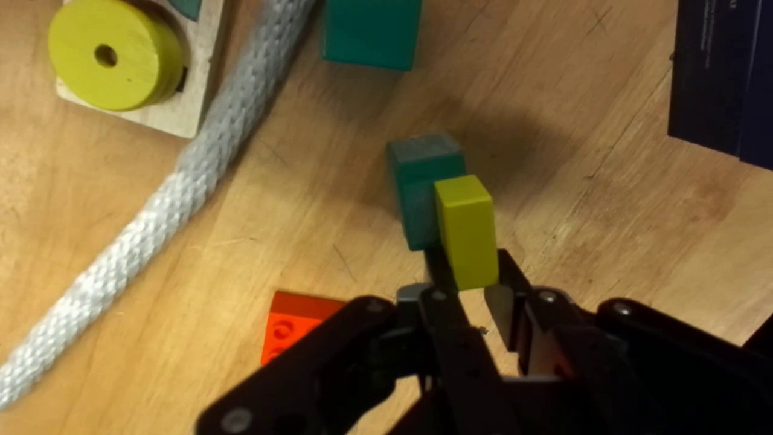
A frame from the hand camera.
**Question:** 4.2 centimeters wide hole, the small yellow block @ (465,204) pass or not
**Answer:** yep

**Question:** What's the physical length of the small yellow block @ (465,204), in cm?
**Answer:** Probably 4.0 centimeters.

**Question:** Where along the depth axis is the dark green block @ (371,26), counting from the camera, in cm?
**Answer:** About 15.9 centimeters.

